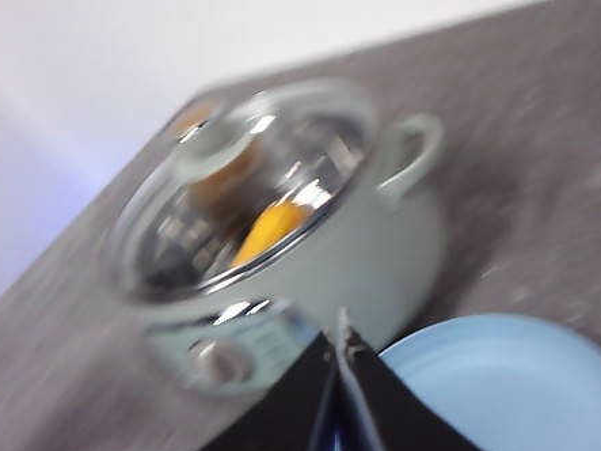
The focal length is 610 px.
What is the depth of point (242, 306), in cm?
37.0
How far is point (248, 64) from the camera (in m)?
1.021
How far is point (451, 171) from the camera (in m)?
0.569
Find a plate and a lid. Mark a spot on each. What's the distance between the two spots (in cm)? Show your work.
Plate: pixel (522, 385), depth ≈ 37.0 cm
Lid: pixel (257, 170), depth ≈ 54.9 cm
Difference across the image ≈ 23.5 cm
Depth difference = 54.9 - 37.0 = 17.9 cm
Distance = √(difference across the image² + depth difference²) = √(23.5² + 17.9²) = 29.5 cm
